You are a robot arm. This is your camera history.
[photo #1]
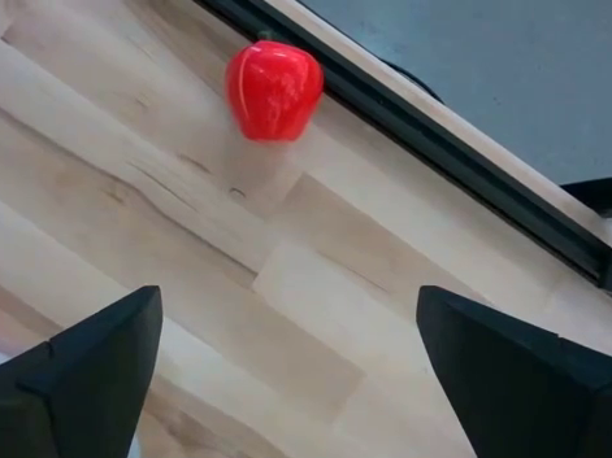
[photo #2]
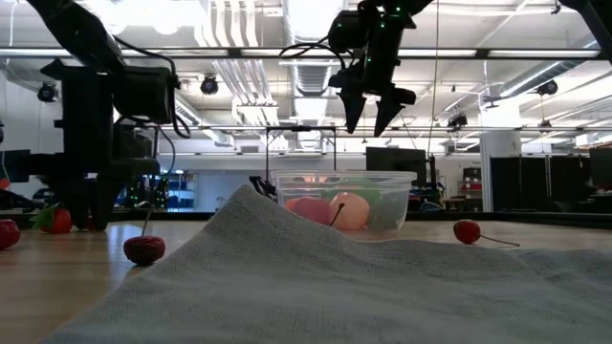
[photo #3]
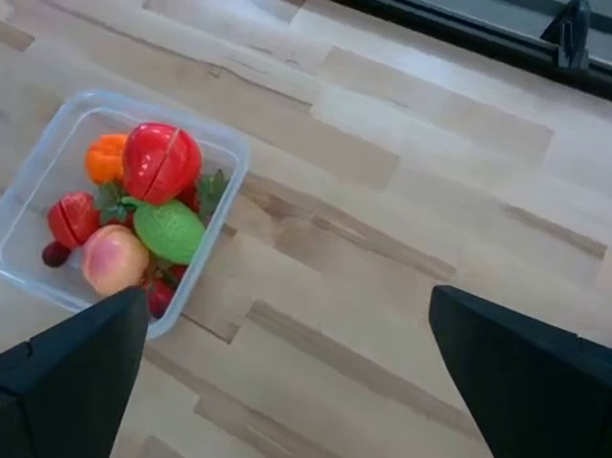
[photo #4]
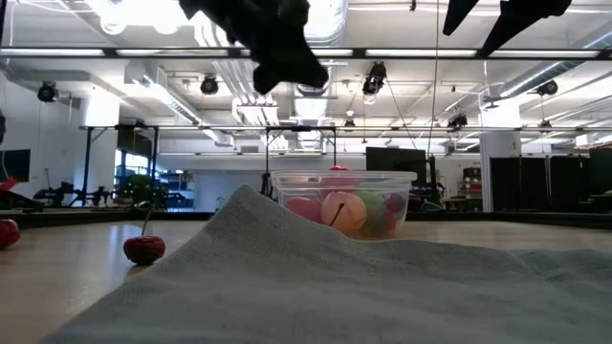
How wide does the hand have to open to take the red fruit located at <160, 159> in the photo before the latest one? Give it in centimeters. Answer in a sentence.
Width-wise, the red fruit located at <160, 159> in the photo before the latest one comes in at 5.8 cm.

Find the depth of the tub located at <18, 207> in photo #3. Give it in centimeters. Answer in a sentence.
The image puts the tub located at <18, 207> in photo #3 at a depth of 33.6 cm.

